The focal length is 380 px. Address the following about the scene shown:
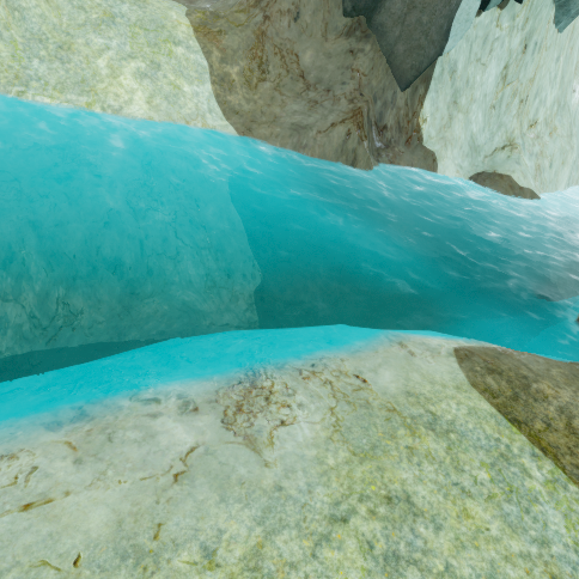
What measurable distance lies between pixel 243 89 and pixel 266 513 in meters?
17.9

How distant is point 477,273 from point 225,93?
1429 cm

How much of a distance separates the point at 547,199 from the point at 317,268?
55.9ft

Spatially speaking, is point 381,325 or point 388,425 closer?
point 388,425

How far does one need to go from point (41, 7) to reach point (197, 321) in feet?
41.2

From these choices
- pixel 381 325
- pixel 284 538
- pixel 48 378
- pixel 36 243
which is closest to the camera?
pixel 284 538

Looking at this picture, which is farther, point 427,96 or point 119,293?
point 427,96

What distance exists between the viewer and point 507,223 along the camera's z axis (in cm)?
2088

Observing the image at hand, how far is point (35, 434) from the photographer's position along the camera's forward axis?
4.51 m

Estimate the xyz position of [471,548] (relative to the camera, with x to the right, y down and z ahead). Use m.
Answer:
(2.18, 3.09, 4.20)

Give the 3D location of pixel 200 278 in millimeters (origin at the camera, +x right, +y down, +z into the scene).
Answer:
(-3293, -356, 14481)

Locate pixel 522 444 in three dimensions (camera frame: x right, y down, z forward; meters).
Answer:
(3.72, 2.48, 5.76)

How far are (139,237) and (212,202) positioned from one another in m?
3.29

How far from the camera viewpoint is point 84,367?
6276mm

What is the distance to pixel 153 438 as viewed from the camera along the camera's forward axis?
4.61 m

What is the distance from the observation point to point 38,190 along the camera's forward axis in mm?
12934

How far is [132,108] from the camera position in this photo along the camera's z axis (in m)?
15.2

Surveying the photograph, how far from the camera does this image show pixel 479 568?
13.2 ft

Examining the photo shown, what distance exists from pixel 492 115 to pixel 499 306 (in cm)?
1148

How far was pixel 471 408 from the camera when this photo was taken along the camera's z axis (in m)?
6.20

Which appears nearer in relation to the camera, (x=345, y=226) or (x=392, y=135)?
(x=345, y=226)

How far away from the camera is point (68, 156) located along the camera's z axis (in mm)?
13722

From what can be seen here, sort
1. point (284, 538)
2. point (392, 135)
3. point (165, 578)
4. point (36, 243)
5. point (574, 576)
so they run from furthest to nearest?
point (392, 135) → point (36, 243) → point (574, 576) → point (284, 538) → point (165, 578)
